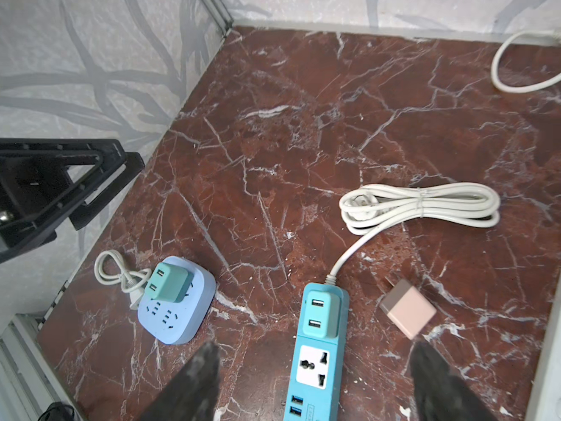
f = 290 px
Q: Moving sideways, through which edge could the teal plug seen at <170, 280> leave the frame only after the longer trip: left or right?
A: right
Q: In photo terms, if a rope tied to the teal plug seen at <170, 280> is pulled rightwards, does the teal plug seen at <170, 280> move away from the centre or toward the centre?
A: toward the centre
